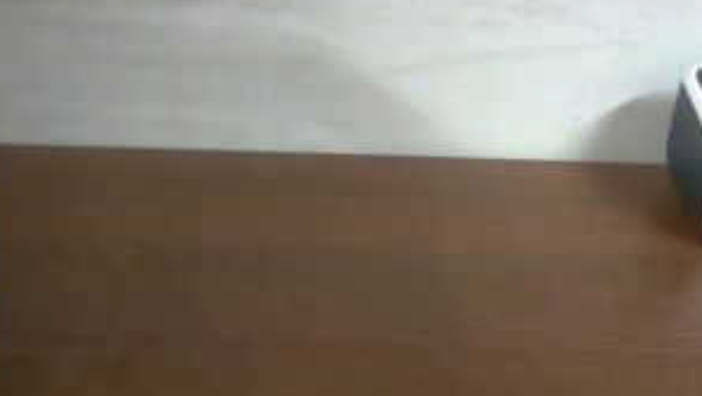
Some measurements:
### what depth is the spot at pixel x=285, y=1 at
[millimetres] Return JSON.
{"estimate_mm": 601}

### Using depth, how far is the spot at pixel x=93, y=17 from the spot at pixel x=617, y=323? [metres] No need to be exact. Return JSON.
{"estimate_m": 0.45}

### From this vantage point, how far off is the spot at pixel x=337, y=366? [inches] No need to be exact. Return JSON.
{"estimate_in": 15}

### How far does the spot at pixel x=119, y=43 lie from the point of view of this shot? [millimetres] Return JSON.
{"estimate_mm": 624}

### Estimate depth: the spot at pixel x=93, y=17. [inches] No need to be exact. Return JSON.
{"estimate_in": 24}

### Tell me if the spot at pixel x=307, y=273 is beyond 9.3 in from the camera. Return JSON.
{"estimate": true}

